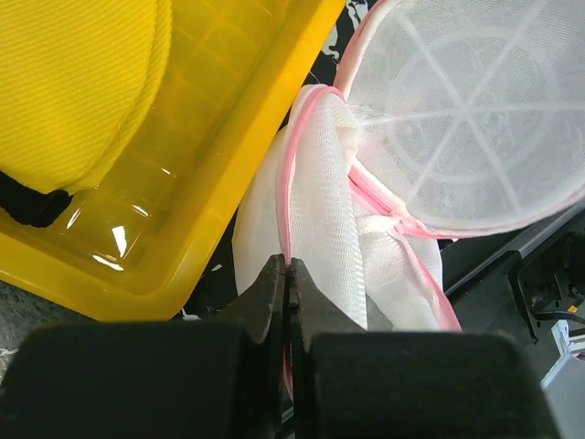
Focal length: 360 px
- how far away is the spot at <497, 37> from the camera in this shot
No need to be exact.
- ~18 centimeters
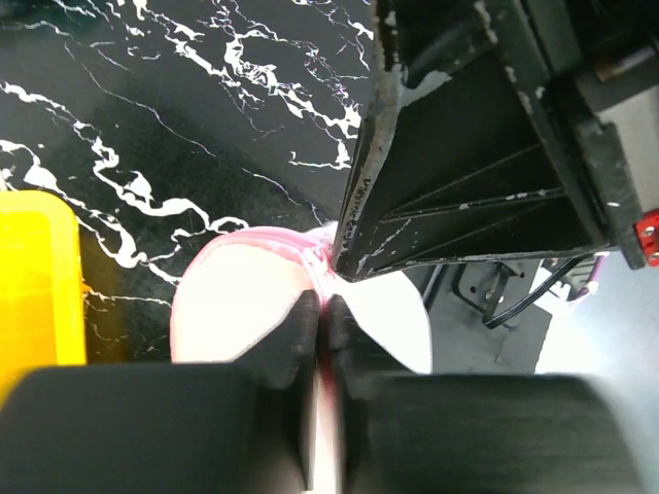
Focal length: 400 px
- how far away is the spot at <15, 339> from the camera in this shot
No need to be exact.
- ~25 centimeters
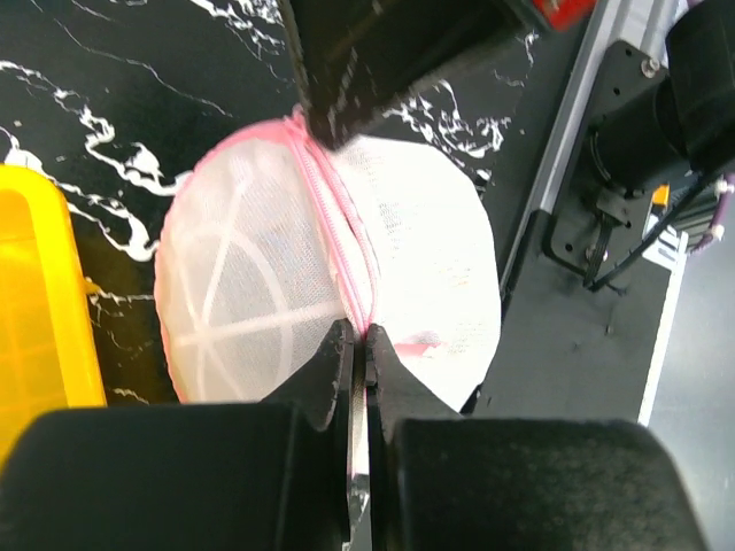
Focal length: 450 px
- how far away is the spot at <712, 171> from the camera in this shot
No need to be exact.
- ~24 centimeters
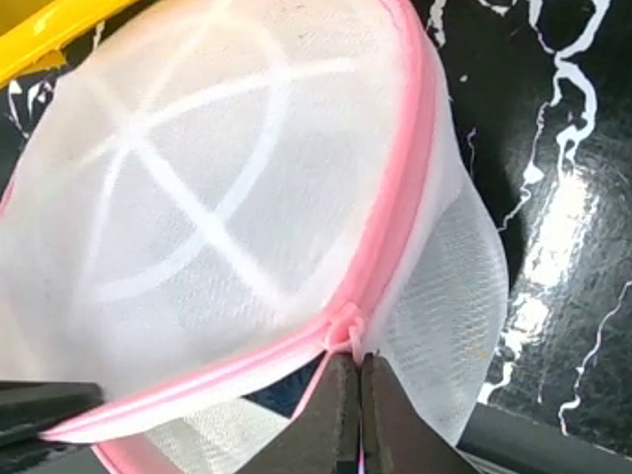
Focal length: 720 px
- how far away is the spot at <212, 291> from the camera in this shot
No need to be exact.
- ~19 centimeters
